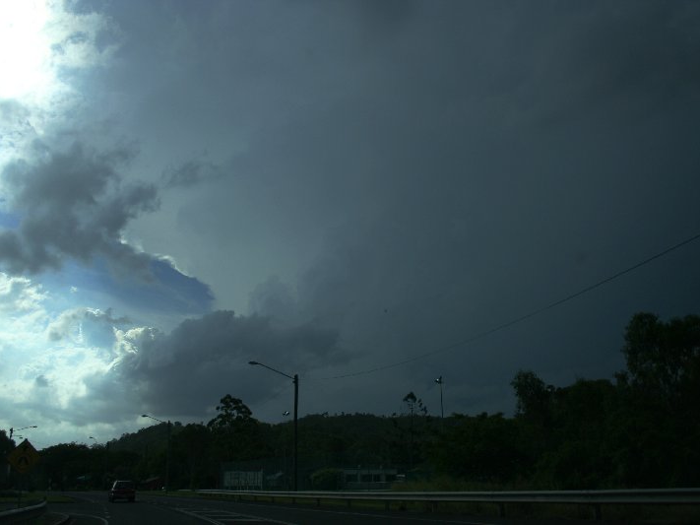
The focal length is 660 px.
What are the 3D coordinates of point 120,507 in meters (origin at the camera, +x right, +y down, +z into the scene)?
(-13.88, 14.84, 39.82)

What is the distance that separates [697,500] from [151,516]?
20646 millimetres

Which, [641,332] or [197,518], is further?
[641,332]

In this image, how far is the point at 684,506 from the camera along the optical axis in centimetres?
1842

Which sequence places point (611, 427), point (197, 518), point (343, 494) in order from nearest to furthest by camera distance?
point (197, 518)
point (343, 494)
point (611, 427)

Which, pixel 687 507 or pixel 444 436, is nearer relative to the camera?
pixel 687 507

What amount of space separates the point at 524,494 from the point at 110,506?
102ft

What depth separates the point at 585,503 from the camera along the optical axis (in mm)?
19087

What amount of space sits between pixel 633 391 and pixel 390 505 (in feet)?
93.5

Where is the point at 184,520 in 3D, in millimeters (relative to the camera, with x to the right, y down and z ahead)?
(-5773, 9002, 22983)

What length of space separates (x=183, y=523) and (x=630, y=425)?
2894 centimetres

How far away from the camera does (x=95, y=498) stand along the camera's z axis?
217 ft

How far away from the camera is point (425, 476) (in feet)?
145

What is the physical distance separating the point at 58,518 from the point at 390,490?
18508 millimetres

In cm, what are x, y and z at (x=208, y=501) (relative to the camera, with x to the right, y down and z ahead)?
(-1041, 1756, 4835)

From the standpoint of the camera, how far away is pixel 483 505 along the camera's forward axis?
25621 mm

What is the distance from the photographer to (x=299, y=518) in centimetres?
2244

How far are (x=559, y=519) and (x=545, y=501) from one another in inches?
24.5

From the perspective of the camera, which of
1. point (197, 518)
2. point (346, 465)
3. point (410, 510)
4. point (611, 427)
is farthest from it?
point (346, 465)

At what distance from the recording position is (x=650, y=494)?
16.4m

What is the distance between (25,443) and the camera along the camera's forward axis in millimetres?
24836

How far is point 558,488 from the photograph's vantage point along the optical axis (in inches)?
1438

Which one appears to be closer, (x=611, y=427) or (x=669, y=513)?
(x=669, y=513)
